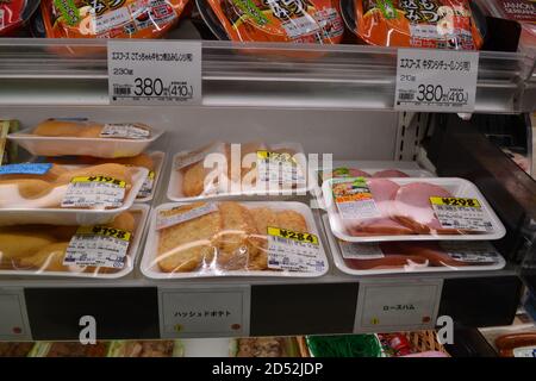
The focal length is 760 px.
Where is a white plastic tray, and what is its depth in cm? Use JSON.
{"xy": [155, 235], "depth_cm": 85.2}
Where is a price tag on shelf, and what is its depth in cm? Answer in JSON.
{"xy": [155, 73], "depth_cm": 71.0}
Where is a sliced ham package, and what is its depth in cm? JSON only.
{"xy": [409, 211], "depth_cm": 83.9}
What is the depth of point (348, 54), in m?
0.735
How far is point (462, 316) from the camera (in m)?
0.800
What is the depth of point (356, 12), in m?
0.828
